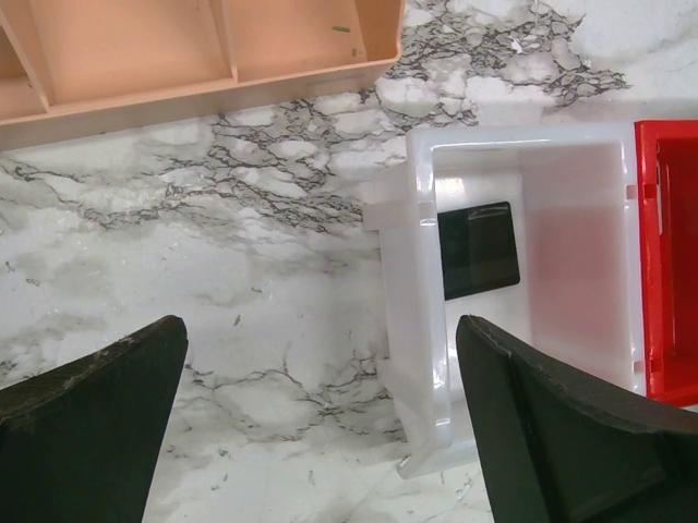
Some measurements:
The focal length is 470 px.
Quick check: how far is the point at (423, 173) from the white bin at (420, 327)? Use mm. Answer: It comes to 68 millimeters.
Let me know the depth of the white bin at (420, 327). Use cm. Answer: Approximately 21 centimeters.
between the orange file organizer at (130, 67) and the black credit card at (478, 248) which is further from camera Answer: The farther one is the black credit card.
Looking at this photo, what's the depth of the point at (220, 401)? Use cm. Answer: Approximately 26 centimeters.
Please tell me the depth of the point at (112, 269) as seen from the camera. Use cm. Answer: Close to 24 centimeters.
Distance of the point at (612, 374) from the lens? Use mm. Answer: Roughly 250 millimeters from the viewpoint.
